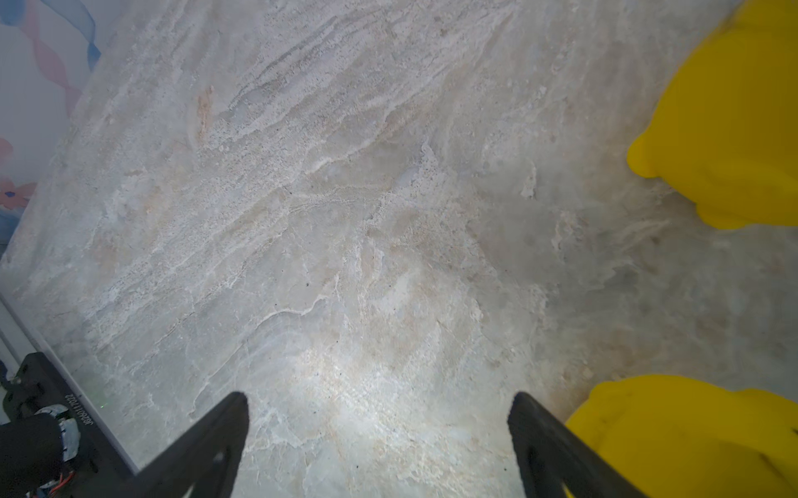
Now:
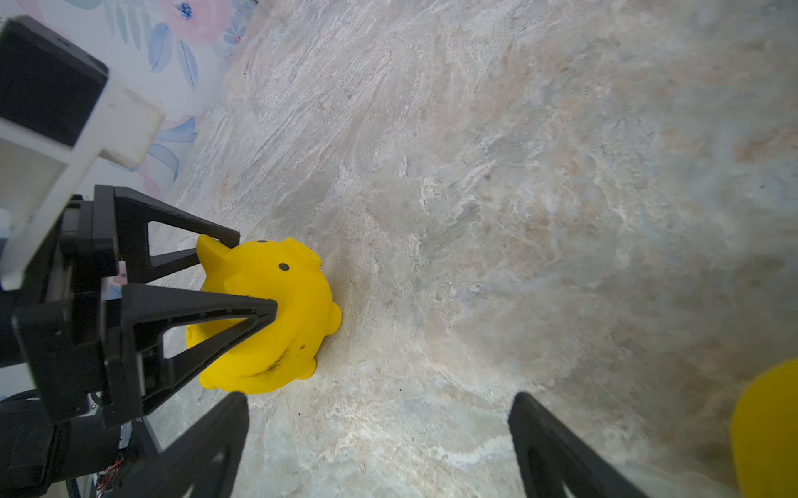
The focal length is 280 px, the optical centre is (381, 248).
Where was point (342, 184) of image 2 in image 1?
[429, 177]
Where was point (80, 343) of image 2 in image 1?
moved
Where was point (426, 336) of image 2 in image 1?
hidden
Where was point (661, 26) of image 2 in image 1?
out of view
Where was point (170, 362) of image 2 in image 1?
moved
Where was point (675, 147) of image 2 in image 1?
out of view
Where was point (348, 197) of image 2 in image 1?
[438, 200]
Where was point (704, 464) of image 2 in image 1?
out of view
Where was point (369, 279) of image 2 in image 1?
[467, 325]
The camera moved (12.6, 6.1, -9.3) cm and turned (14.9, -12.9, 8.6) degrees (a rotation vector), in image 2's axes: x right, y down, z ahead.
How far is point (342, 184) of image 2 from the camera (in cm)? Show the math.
In image 1: (429, 177)
Lens distortion: small
With the camera's turn undone = (429, 177) rotated by (-14.9, 12.9, -8.6) degrees = (488, 238)
Shift in x = 488 - 342 = 146 px
Pixels from centre = 488 - 381 = 107 px
Depth = (focal length * move right - pixels from centre * move ahead) / shift = (280 * 12.6 - 107 * (-9.3)) / 146 = (3528 - (-995.1)) / 146 = 4523.1 / 146 = 31.0 cm
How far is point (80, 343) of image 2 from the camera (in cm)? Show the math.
In image 1: it moved, so can't triangulate
Estimated depth ~ 11.3 cm
